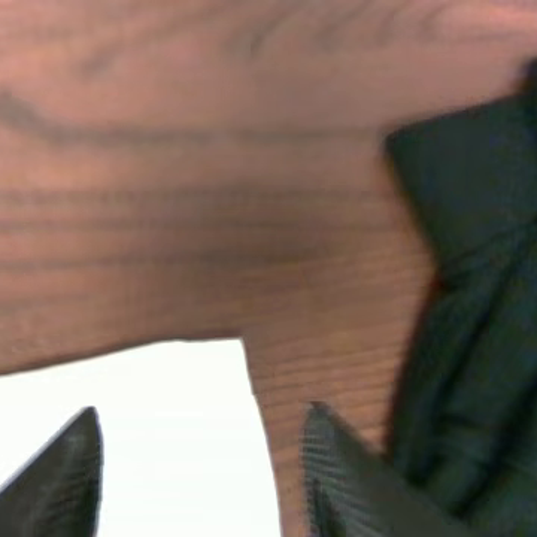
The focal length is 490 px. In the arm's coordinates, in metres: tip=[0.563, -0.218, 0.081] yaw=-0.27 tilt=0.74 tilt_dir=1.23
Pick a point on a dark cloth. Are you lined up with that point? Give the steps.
Dark cloth: pixel (533, 255)
Spot straight below the gripper: (182, 434)
Error right in the image ≈ 0.141 m
Error up in the image ≈ 0.070 m
Image right, in the arm's axes = (cos(yaw), sin(yaw)) = (cos(-0.27), sin(-0.27)) = (0.964, -0.267)
Image up, in the arm's axes = (-sin(yaw), cos(yaw)) = (0.267, 0.964)
Move = error right · image right + error up · image up = 0.141 · (0.964, -0.267) + 0.070 · (0.267, 0.964) = (0.155, 0.030) m
Target = tip + move = (0.563, -0.218) + (0.155, 0.030) = (0.718, -0.188) m
Distance to move = √(0.155² + 0.030²) = 0.158 m
Lined up (within 0.02 m)? 0.158 ≥ 0.02, so no
